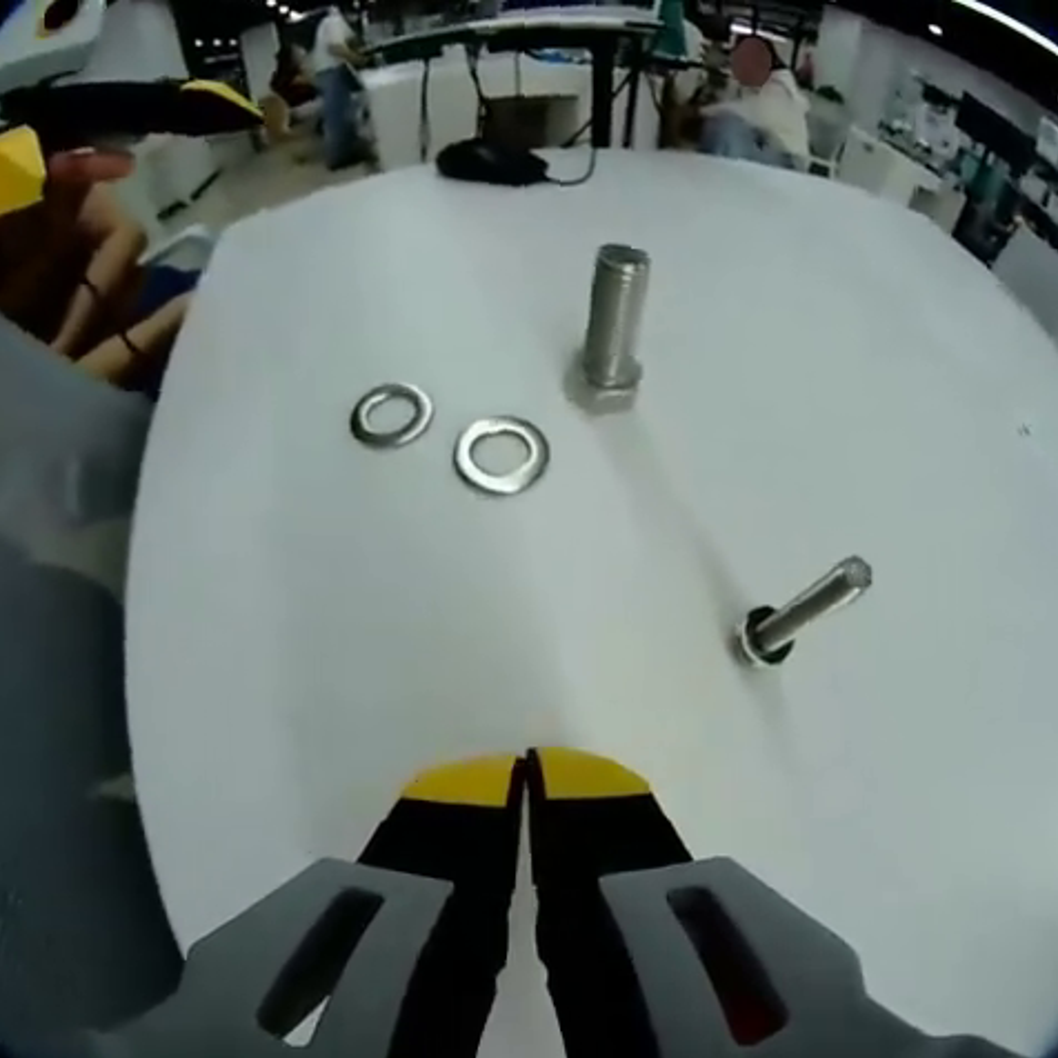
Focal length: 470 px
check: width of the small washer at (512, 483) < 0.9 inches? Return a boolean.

false

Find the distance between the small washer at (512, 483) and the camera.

about 7 inches

